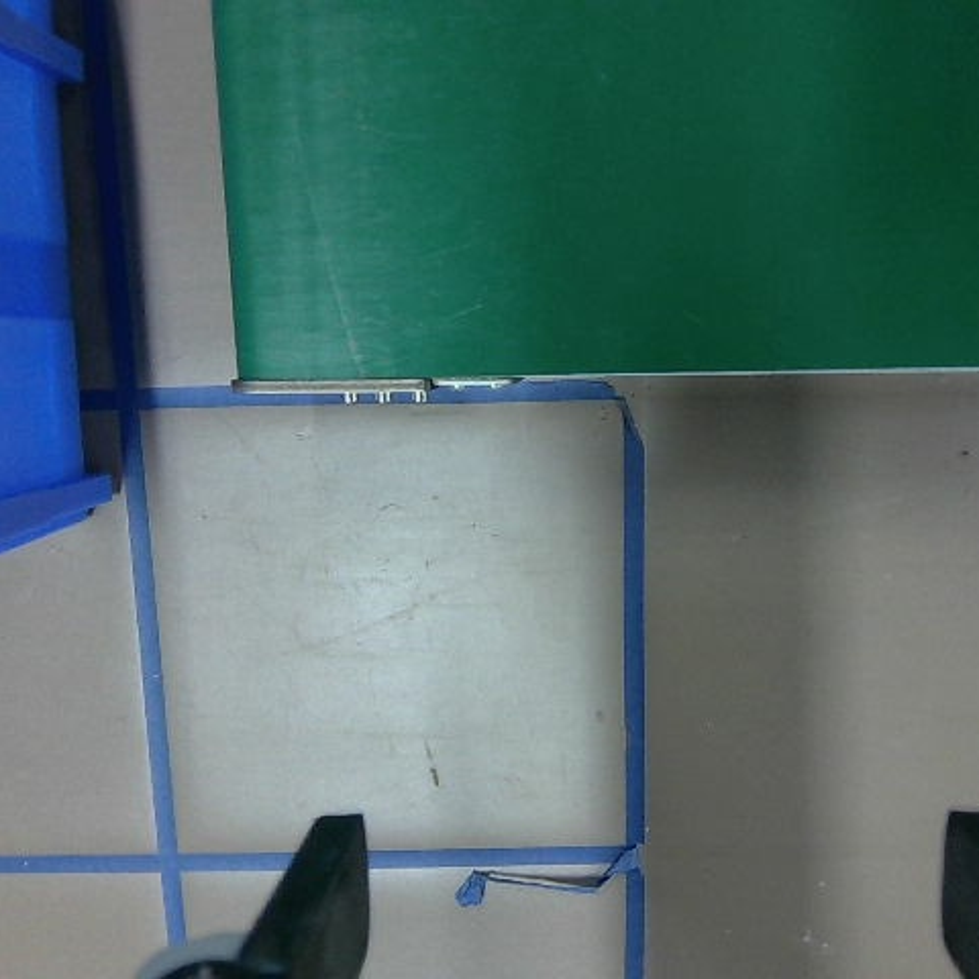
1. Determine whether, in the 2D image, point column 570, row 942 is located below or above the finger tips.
below
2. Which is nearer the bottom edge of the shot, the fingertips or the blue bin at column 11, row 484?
the fingertips
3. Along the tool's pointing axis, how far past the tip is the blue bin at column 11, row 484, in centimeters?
around 23.4 centimeters
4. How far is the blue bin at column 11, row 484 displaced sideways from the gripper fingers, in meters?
left: 0.254 meters
